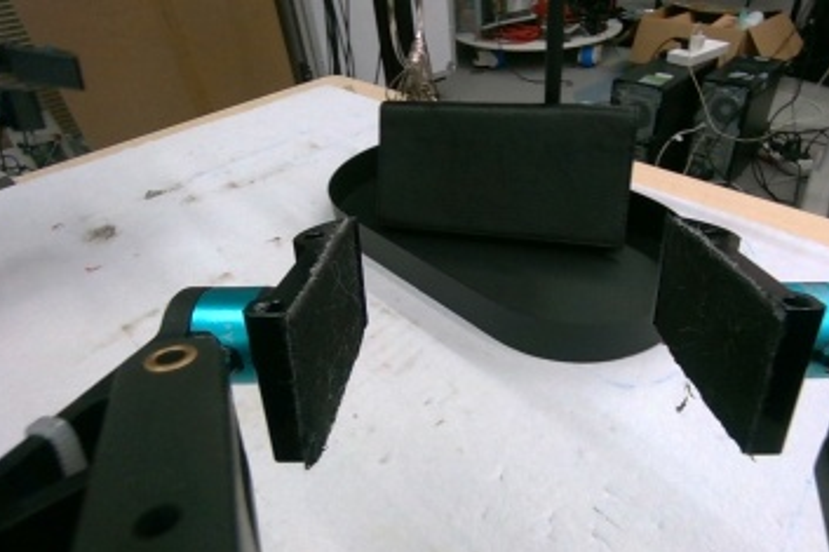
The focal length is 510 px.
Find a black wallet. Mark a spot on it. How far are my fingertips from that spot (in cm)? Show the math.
Where the fingertips would meet: at (510, 311), depth ≈ 11.2 cm
Black wallet: at (513, 170), depth ≈ 36.0 cm
Ahead = object depth − fingertip depth = 36.0 − 11.2 = 24.8 cm
Right of the fingertips ≈ 2.2 cm
Down from the fingertips ≈ -8.5 cm
Distance = √(ahead² + right² + down²) = √(24.8² + 2.2² + (-8.5)²) = 26.3 cm
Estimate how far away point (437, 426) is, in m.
0.257
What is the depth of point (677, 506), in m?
0.218
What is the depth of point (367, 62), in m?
1.739
